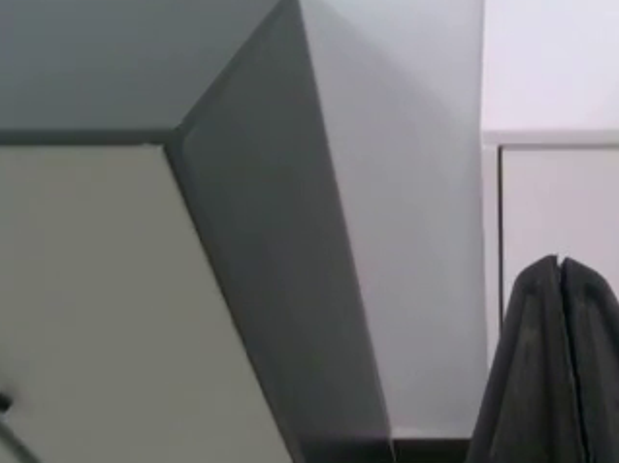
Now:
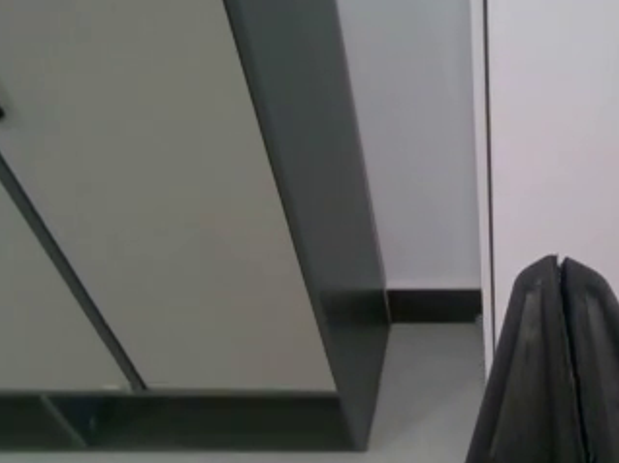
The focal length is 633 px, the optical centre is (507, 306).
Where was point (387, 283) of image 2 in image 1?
[392, 432]
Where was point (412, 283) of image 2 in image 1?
[420, 432]
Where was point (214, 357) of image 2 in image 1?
out of view
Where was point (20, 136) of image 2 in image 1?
[29, 419]
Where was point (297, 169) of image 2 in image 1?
[309, 419]
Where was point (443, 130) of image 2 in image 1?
[451, 310]
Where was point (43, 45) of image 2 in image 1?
[52, 354]
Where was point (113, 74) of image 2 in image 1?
[123, 373]
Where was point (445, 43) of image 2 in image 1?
[455, 239]
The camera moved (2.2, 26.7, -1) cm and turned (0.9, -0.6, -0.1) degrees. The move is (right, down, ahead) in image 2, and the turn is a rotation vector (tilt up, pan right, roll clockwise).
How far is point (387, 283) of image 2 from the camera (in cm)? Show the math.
Same point in image 1: (392, 432)
Lens distortion: small
Without the rotation = (392, 432) rotated by (-0.9, 0.6, 0.1) degrees = (398, 442)
Shift in y = 442 - 283 = 159 px
Pixels from centre = 442 - 306 = 136 px
Depth = (focal length * move down - pixels from centre * move ahead) / shift = (633 * 26.7 - 136 * (-1)) / 159 = (16901.1 - (-136)) / 159 = 17037.1 / 159 = 107.2 cm
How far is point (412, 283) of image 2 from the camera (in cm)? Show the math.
Same point in image 1: (420, 432)
Lens distortion: small
Without the rotation = (420, 432) rotated by (-0.9, 0.6, 0.1) degrees = (426, 442)
Shift in y = 442 - 283 = 159 px
Pixels from centre = 442 - 306 = 136 px
Depth = (focal length * move down - pixels from centre * move ahead) / shift = (633 * 26.7 - 136 * (-1)) / 159 = (16901.1 - (-136)) / 159 = 17037.1 / 159 = 107.2 cm
